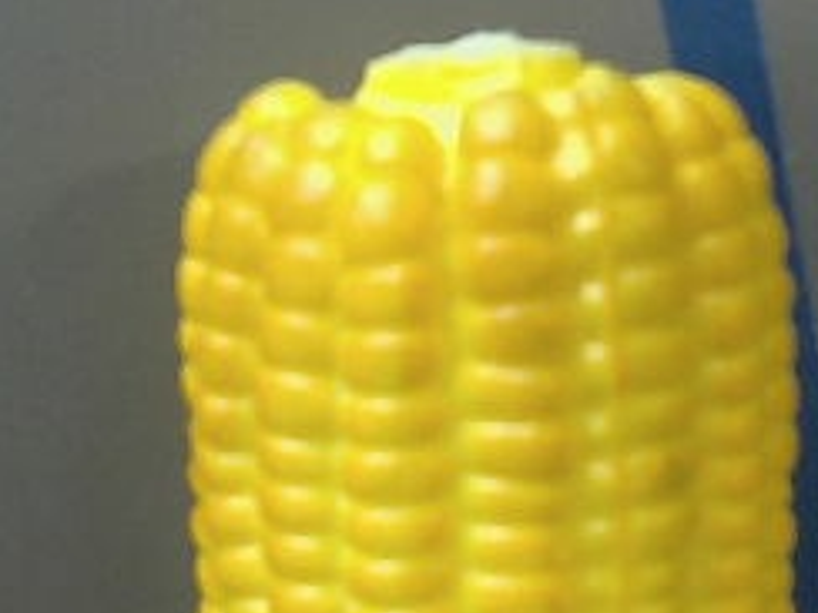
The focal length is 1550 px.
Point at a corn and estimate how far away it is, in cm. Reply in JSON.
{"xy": [491, 383], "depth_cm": 11.2}
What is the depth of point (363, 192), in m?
0.114
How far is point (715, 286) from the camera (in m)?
0.116
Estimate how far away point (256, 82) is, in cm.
15.1
